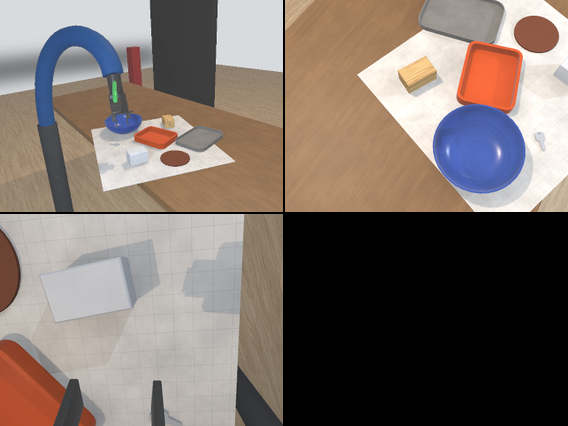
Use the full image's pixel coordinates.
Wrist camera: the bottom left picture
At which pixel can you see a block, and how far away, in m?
(89, 289), 0.164 m

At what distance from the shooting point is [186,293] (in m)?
0.202

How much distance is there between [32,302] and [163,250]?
0.137m

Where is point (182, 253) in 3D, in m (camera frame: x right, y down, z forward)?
(0.037, -0.059, 0.193)

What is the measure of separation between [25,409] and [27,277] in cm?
15.1

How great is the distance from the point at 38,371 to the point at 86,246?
13.6 cm

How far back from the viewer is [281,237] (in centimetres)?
78.5

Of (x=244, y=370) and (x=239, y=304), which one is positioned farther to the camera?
(x=244, y=370)

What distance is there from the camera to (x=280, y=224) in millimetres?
775

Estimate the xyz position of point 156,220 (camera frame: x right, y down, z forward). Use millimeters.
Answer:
(13, -86, 188)

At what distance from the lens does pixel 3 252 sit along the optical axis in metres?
0.201

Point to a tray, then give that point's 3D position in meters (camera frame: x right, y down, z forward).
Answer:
[19,397], at (-0.137, 0.087, 0.243)

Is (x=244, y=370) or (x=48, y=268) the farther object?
(x=244, y=370)

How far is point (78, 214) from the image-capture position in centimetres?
19.1

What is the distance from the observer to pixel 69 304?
0.168 meters

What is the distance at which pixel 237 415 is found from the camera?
0.996 metres

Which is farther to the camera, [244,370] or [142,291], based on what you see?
[244,370]

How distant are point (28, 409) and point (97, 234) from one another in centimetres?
20.7

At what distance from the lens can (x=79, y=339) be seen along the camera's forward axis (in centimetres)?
22.3
